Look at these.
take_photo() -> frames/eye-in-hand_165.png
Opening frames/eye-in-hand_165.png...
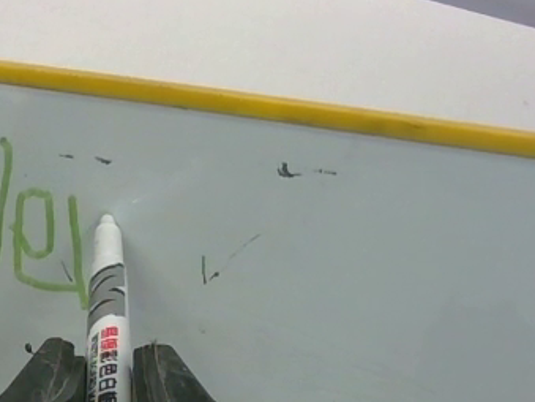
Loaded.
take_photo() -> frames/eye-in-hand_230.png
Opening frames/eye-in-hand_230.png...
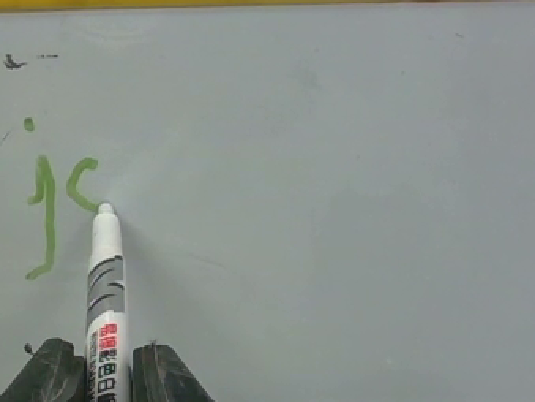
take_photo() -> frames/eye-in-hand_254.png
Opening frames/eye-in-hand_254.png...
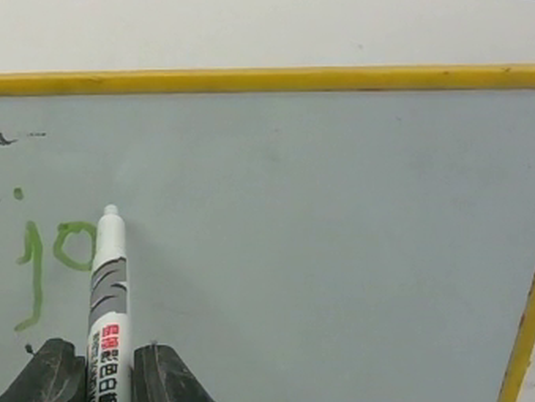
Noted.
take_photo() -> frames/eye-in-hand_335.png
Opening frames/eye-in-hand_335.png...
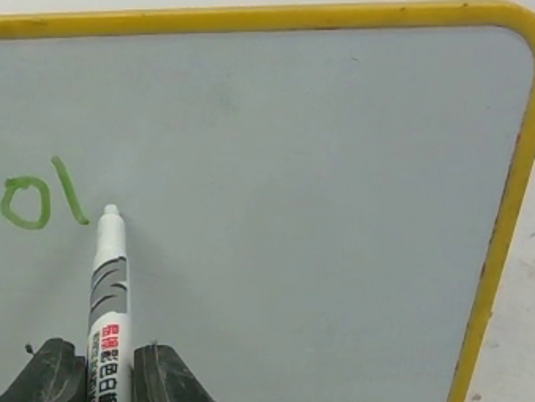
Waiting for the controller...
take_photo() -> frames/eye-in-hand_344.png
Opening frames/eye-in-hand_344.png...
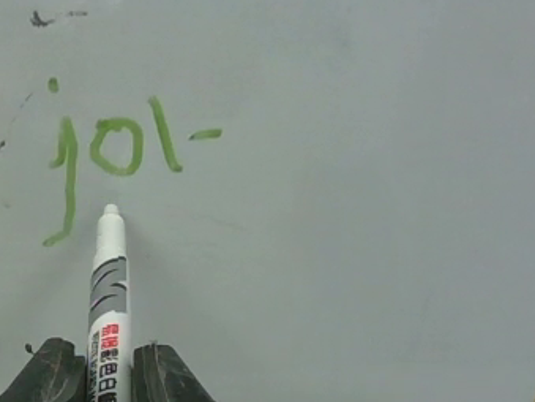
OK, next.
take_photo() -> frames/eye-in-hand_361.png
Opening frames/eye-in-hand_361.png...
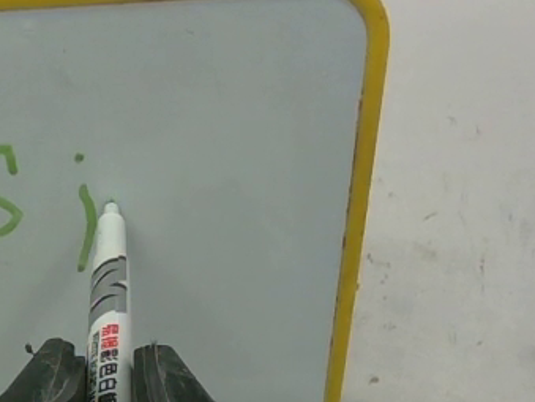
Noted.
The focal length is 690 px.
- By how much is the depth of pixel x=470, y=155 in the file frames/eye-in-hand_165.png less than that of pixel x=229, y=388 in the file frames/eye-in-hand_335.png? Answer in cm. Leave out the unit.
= 4.9
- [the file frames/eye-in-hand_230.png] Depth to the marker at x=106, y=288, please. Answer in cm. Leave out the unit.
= 16.0
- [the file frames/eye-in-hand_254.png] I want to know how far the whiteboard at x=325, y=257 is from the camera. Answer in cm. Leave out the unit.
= 22.9
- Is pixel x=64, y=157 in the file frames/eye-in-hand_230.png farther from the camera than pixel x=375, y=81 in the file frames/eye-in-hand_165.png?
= no
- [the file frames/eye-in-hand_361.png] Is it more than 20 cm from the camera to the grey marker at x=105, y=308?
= no
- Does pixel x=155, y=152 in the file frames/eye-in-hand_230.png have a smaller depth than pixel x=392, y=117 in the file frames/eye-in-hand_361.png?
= yes
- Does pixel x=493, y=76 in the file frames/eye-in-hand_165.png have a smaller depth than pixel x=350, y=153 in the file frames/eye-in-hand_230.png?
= no
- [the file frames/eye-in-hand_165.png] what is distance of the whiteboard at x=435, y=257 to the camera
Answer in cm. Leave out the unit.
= 21.3
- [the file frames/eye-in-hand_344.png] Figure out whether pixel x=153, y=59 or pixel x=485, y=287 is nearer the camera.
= pixel x=153, y=59
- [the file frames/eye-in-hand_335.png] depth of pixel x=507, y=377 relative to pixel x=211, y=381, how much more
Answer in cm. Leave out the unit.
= 11.7
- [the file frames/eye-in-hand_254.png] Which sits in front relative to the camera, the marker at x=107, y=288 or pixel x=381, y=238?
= marker at x=107, y=288
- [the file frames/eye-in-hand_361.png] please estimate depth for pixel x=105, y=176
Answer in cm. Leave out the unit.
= 20.3
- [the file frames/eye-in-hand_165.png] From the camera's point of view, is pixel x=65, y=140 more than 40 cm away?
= no
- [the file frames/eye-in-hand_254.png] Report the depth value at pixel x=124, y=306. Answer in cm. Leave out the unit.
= 15.5
